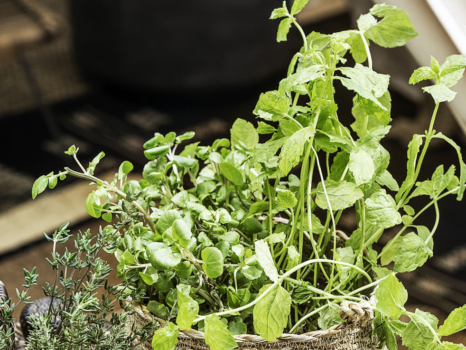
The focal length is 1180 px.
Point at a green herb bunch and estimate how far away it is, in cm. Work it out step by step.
Location: (293, 205)
Edge pixels: (122, 276), (452, 141)
Size in pixels = √((452 - 122)² + (276 - 141)²) = 357 px
True size ≈ 25.0 cm
Distance = focal length · true size / size in pixels = 1180 · 25.0 / 357 = 82.6 cm
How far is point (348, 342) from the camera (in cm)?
81.9
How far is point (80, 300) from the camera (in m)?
0.779
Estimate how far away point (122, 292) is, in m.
0.815
